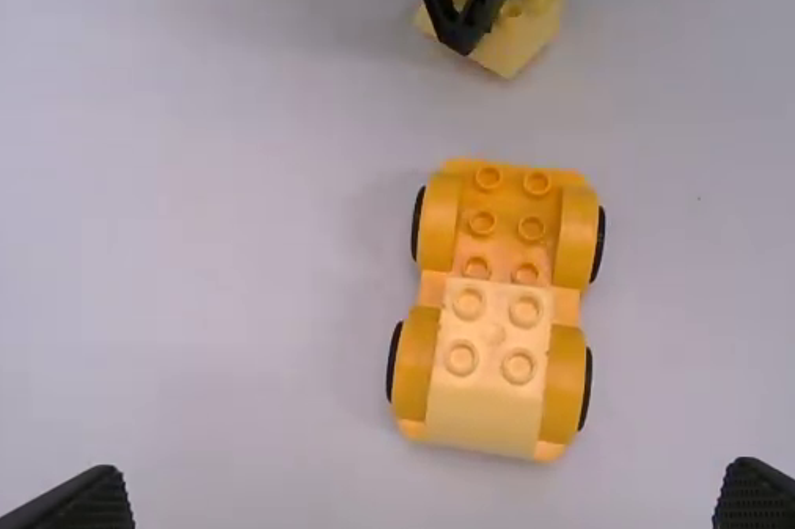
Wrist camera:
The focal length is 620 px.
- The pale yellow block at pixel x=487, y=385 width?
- 1.2 in
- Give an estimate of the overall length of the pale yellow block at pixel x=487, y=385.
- 1.9 in
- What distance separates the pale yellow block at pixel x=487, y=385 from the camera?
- 6.6 in
